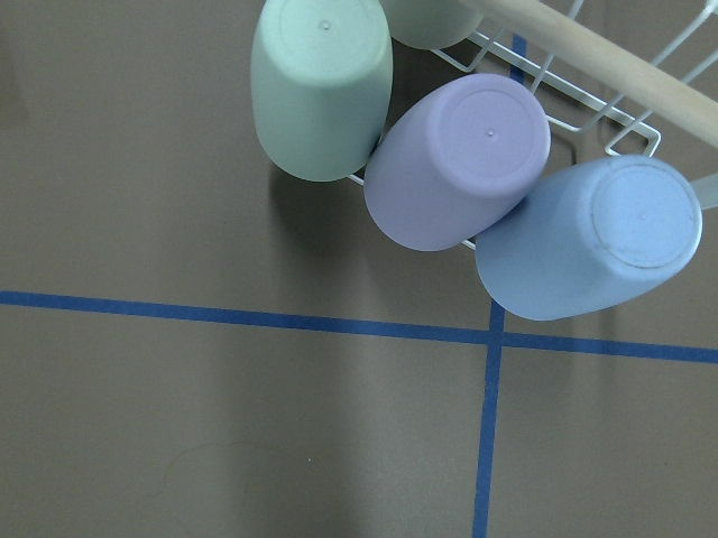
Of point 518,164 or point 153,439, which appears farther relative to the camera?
point 153,439

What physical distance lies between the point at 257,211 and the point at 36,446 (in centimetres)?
23.7

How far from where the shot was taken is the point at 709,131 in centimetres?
19.8

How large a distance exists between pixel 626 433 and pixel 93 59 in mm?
468

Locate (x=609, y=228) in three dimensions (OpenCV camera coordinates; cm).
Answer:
(10.0, -1.6, 20.7)

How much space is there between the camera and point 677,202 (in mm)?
210

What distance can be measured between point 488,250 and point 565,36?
0.398 ft

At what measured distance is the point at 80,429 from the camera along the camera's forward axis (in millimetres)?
377

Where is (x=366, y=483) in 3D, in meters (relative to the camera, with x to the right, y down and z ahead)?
(0.005, 0.155, 0.369)

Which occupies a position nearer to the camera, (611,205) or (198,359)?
(611,205)

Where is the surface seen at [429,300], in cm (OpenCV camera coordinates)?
(5.0, 2.4, 36.9)

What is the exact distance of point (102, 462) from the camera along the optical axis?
0.376 m

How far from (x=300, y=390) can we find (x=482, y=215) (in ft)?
0.668

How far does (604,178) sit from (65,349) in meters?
0.369

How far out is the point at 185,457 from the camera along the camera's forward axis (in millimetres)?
374

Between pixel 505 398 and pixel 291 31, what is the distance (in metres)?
0.277

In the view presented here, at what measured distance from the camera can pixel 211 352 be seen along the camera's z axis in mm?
374

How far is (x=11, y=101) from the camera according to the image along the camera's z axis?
1.252 feet

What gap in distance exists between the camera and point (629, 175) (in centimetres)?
21.1

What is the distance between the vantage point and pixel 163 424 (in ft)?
1.230

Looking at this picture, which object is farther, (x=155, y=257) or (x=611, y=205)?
(x=155, y=257)
